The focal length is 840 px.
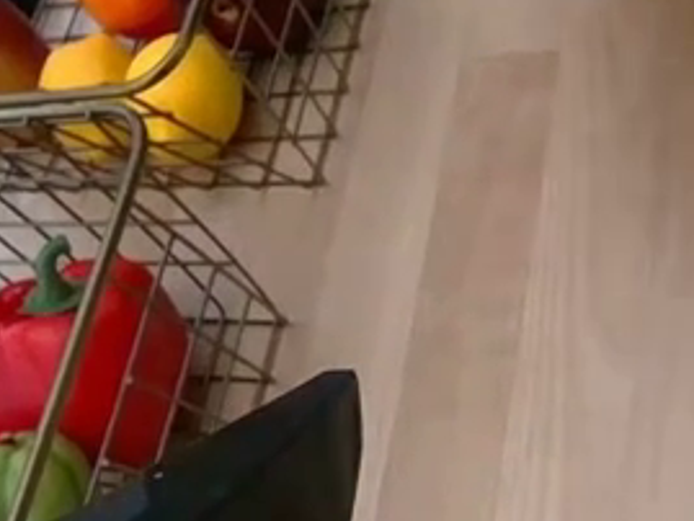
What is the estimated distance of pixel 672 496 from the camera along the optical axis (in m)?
0.268

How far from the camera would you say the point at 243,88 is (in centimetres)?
44.3

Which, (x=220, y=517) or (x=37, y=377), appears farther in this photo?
(x=37, y=377)

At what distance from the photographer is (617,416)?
0.944ft

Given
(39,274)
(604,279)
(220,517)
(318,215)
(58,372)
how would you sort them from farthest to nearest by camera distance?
(318,215), (39,274), (604,279), (58,372), (220,517)

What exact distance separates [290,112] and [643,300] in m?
0.206

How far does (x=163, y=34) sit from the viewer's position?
1.471ft

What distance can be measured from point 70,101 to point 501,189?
16.4cm

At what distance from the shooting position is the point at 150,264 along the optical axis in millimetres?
427

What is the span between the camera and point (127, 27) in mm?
447

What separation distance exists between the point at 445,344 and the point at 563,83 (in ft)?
0.416

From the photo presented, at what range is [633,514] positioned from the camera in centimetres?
27.1

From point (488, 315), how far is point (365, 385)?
0.058 m

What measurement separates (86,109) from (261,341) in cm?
12.6

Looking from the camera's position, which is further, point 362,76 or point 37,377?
point 362,76

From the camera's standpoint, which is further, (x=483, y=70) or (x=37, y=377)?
(x=483, y=70)

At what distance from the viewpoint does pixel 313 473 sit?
0.304 ft

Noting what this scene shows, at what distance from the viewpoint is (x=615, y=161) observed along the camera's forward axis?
1.084 ft

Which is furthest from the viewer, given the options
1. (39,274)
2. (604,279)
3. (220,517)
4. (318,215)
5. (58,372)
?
(318,215)

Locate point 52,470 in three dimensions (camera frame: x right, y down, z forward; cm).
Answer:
(-9.8, 7.2, 31.0)

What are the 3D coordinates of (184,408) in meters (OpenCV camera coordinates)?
(-0.067, 0.064, 0.381)

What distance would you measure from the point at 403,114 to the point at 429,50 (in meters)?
0.036

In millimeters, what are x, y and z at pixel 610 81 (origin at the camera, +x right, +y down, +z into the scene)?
(113, -78, 346)
